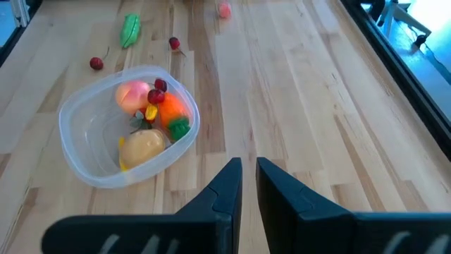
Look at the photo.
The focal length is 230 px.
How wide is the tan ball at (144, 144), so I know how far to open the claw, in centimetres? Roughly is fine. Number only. 6
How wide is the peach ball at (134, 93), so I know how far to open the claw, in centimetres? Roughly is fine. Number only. 5
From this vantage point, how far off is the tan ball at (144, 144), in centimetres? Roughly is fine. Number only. 29
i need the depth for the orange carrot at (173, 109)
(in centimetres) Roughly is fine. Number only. 33
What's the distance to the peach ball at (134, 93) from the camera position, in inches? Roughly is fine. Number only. 13
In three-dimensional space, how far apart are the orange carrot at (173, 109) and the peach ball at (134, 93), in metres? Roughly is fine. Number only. 0.06
